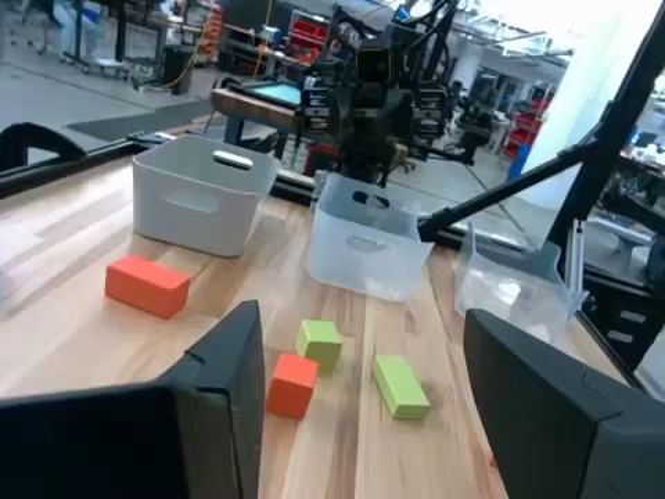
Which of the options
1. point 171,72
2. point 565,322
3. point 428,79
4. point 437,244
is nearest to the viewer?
point 565,322

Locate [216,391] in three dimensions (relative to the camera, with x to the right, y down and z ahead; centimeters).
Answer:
(-1.6, 2.0, 6.2)

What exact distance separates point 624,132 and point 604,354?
34.8cm

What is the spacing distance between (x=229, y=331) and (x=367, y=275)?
17.13 inches

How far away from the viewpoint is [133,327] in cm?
36.5

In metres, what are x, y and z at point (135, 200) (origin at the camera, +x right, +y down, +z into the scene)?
(-0.210, -0.052, 0.489)

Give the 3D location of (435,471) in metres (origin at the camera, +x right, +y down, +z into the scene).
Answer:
(0.072, 0.155, 0.307)

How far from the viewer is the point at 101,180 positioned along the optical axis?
620 mm

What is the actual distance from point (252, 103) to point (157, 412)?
183.2 centimetres

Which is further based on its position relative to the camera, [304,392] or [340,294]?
[340,294]

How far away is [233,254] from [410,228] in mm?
280

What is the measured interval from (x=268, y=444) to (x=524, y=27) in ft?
13.57

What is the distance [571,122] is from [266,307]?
3798 millimetres

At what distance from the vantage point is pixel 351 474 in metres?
0.29

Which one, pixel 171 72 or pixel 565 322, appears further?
pixel 171 72

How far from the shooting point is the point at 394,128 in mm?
582

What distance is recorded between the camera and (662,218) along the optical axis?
2.473 feet

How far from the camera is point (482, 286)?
1.691 ft

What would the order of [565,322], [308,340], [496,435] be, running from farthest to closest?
[565,322]
[308,340]
[496,435]

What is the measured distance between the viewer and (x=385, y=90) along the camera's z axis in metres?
0.57

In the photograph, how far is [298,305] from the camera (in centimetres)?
46.3

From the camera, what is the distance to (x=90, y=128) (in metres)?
3.41
